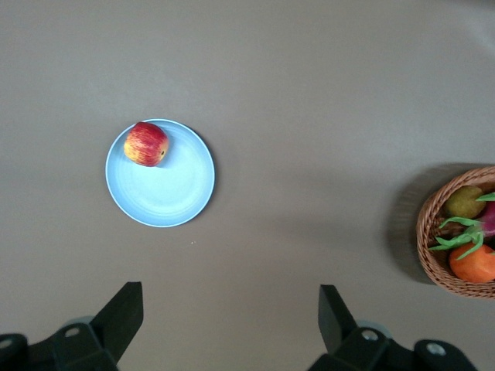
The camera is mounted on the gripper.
What's the planar correction from the current tool axis to the blue plate near <164, 195>? Left by 6.1in / up by 0.5in.
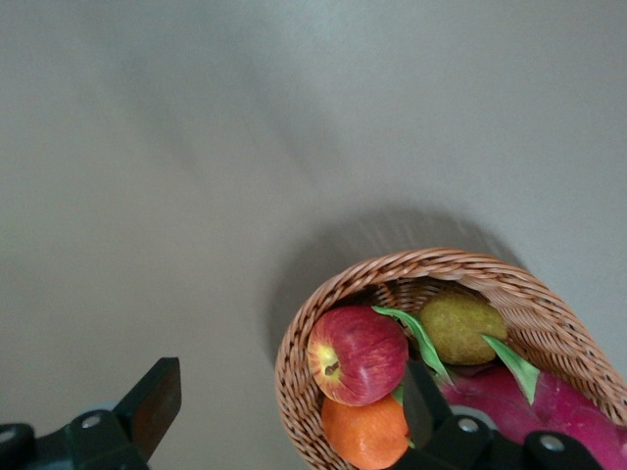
What's the planar correction from the current tool axis to the orange near <366, 435>? Right by 1.9in / down by 3.8in.
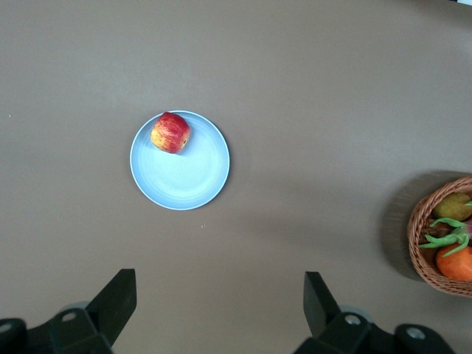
What's the planar correction from the current tool axis to the apple near <171, 130>? Left by 4.4in / up by 4.7in.
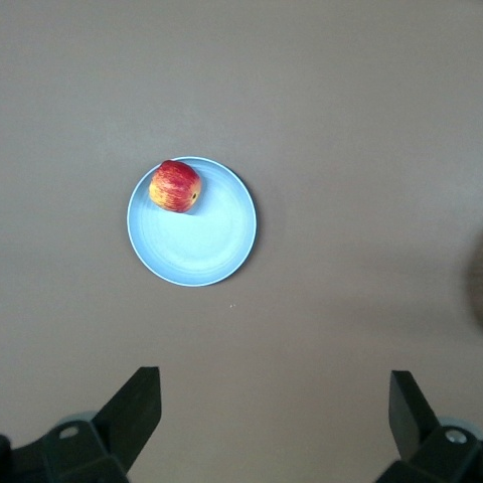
What's the planar correction from the current tool axis to the apple near <174, 186>? Left by 6.6in / up by 4.4in.
